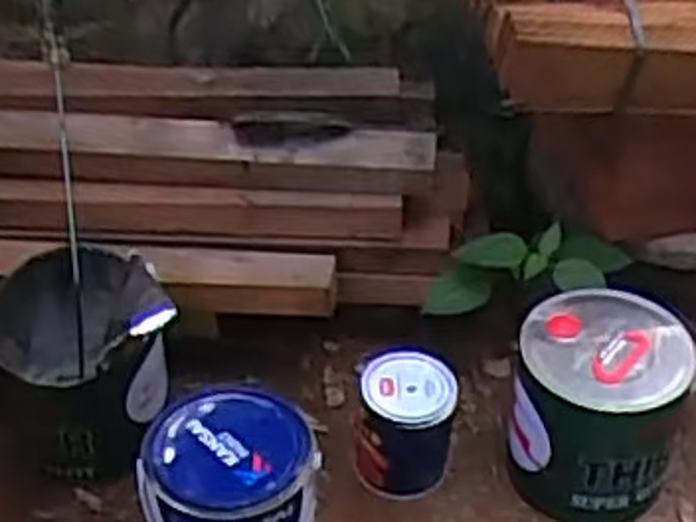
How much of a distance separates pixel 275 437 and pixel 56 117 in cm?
49.7

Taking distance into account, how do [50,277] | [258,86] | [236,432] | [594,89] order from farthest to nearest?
1. [258,86]
2. [50,277]
3. [594,89]
4. [236,432]

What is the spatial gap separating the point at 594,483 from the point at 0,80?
41.91 inches

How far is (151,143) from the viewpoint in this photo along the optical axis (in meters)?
1.400

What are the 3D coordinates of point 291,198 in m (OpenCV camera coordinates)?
(-0.067, -0.074, 1.361)

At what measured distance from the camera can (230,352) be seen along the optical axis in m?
1.420

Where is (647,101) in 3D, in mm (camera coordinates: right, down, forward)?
(331, -176, 1256)

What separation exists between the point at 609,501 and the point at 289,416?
14.89 inches

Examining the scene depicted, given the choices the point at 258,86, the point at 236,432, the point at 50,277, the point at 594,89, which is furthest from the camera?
the point at 258,86

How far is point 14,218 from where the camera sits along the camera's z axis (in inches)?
55.42

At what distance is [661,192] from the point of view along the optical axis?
1.378m

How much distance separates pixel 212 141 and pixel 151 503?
1.543 ft

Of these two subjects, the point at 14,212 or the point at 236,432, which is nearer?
the point at 236,432

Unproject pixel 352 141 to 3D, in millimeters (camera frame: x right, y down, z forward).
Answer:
(6, -142, 1369)

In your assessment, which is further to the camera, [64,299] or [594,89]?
[64,299]

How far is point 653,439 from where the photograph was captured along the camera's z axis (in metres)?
1.183

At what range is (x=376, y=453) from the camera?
1254 millimetres

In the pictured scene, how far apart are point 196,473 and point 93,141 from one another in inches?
19.06

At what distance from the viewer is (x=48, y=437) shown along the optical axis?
4.264ft

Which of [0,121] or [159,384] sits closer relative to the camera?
[159,384]

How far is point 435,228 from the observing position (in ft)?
4.588

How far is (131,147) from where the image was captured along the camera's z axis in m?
1.396

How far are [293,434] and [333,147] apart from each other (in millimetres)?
398
